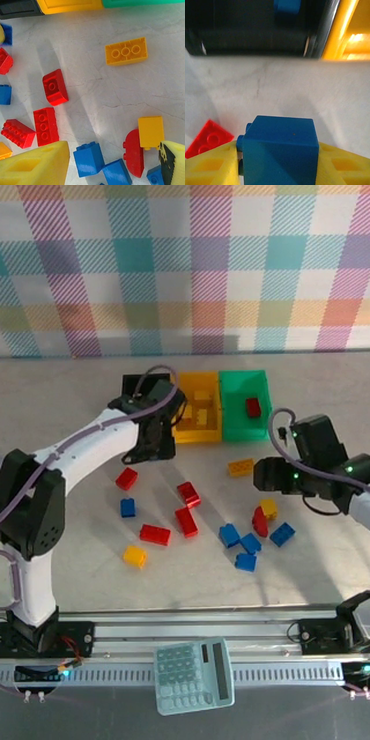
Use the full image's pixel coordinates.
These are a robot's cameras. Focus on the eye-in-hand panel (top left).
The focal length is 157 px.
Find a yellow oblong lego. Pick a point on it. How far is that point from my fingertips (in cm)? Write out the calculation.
Where the fingertips would meet: pixel (113, 149), depth ~ 9.3 cm
Yellow oblong lego: pixel (126, 51), depth ~ 24.2 cm
Ahead = object depth - fingertip depth = 24.2 - 9.3 = 14.9 cm
Right of the fingertips ~ 2.2 cm
Down from the fingertips ~ -9.5 cm
Distance = sqrt(ahead**2 + right**2 + down**2) = sqrt(14.9**2 + 2.2**2 + (-9.5)**2) = 17.8 cm
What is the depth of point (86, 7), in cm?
25.6
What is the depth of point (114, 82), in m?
0.261
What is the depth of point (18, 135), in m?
0.291
